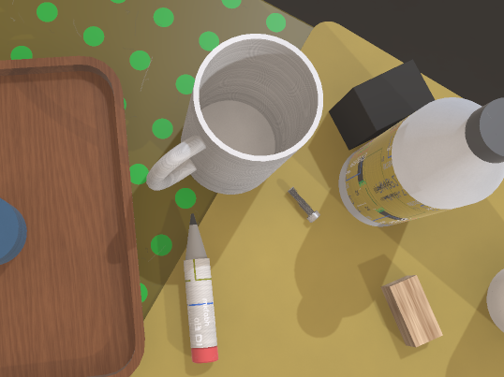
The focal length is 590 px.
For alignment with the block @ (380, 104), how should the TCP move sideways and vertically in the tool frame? right by 4.4 inches and up by 1.2 inches
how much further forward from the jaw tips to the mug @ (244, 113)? 13.0 inches
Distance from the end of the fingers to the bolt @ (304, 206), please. 12.4 inches
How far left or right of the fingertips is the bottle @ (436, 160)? right by 4.6 inches
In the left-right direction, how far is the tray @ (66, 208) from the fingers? left by 4.1 inches
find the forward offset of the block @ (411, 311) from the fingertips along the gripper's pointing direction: 10.8 inches
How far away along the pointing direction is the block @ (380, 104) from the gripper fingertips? 11.4 inches
